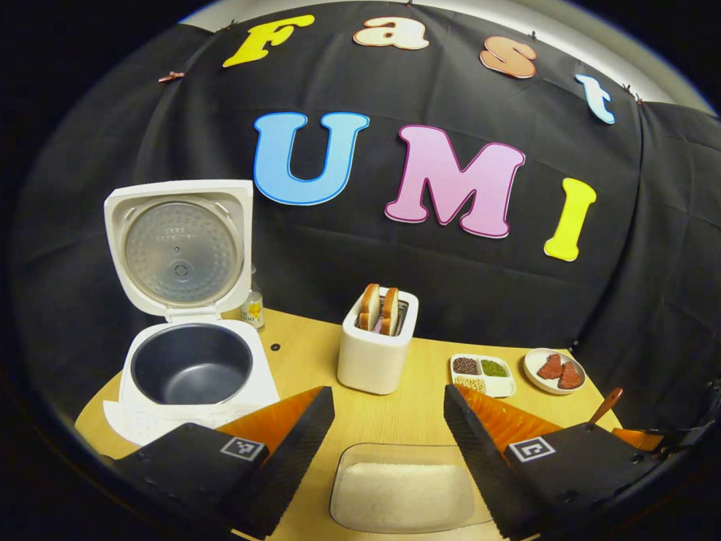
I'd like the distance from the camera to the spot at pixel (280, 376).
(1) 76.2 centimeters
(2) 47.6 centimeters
(2)
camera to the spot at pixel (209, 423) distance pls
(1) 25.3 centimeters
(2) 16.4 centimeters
(2)
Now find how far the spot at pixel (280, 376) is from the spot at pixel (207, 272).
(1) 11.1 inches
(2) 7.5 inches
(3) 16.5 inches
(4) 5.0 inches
(1)
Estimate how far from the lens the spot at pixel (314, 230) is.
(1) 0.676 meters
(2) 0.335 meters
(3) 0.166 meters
(1)
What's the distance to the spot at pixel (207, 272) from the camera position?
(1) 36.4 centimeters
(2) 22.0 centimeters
(1)
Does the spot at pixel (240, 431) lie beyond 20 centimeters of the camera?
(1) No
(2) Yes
(1)
